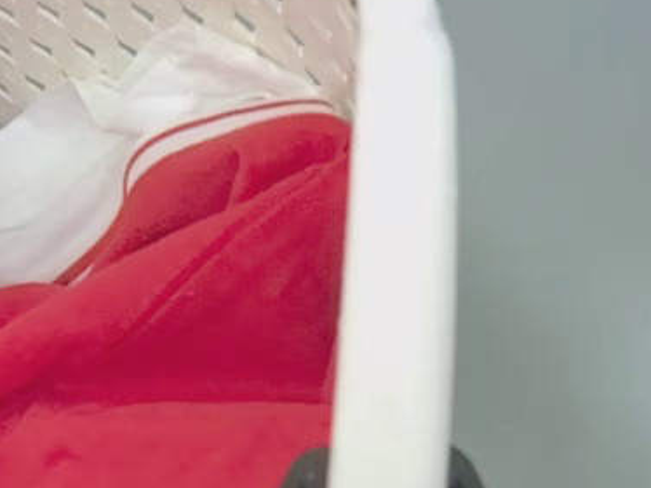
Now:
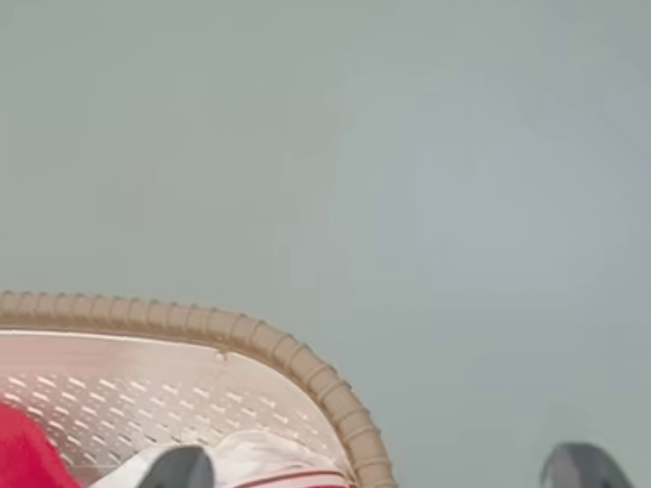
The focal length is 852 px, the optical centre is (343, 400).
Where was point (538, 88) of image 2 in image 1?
out of view
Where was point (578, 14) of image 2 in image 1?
out of view
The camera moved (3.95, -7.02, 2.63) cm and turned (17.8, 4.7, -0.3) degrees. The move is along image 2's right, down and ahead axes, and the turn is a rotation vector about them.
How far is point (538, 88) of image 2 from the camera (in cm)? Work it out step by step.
Same point in image 1: out of view, so can't triangulate
Estimated depth ≈ 39.5 cm
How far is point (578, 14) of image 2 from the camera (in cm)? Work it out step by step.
Same point in image 1: out of view, so can't triangulate
Estimated depth ≈ 40.2 cm
